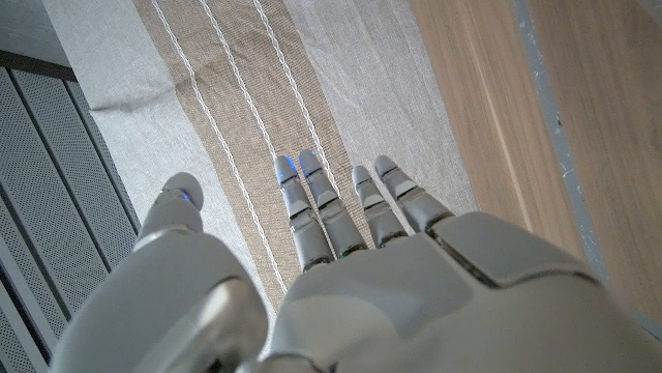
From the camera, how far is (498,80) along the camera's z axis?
11.27 inches

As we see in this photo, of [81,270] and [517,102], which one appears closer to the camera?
[517,102]

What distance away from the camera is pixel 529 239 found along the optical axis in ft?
0.205

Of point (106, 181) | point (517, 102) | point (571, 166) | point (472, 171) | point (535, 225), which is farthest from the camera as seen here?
point (106, 181)

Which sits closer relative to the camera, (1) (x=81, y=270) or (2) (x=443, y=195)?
(2) (x=443, y=195)

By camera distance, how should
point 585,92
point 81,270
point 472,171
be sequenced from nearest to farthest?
point 585,92
point 472,171
point 81,270

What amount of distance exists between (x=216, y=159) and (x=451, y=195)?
1.824ft

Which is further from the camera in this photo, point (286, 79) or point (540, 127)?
point (286, 79)

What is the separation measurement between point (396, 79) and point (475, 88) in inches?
6.99

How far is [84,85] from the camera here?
61.9 cm

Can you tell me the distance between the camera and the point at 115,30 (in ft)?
1.903

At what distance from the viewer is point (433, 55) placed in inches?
17.22

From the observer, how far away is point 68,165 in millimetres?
1088

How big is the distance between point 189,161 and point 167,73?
20.5cm

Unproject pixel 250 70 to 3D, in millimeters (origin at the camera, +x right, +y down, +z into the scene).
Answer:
(-171, -254, 526)

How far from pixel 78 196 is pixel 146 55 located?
93.8cm

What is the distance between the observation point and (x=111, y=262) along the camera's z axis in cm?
112.2

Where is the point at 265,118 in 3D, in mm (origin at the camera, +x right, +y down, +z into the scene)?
(-142, -158, 539)

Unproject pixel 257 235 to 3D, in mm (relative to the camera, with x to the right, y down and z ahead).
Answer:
(-175, 101, 584)

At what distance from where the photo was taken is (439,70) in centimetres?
44.0

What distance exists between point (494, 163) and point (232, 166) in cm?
54.0

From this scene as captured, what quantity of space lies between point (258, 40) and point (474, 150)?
49.8cm

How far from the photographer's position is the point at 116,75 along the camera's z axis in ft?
1.961
